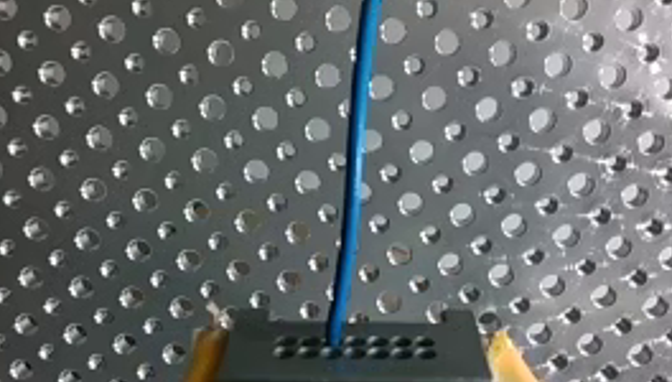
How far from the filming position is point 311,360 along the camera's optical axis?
11.7 cm

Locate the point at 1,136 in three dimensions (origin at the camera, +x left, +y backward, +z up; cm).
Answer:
(12.6, -29.4, 2.0)

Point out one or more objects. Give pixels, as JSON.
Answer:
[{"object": "thin blue cable", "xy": [352, 164]}]

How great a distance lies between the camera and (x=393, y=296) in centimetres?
29.9

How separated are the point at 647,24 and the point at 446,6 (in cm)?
7.1

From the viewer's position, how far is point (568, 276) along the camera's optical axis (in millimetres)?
292

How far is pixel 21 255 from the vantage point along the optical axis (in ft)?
0.990

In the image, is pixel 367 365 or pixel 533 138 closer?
pixel 367 365

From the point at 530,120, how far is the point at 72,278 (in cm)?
18.7

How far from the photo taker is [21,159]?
0.968 feet

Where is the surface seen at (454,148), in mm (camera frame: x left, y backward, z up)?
(-44, -286, 16)

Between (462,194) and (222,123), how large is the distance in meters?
0.094

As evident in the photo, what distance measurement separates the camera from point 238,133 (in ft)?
0.958

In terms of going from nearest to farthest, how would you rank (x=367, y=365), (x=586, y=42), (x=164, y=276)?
1. (x=367, y=365)
2. (x=586, y=42)
3. (x=164, y=276)

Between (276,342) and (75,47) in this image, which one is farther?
(75,47)

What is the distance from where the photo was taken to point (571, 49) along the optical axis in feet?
0.912

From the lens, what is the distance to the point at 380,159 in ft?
0.946

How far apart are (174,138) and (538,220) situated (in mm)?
141
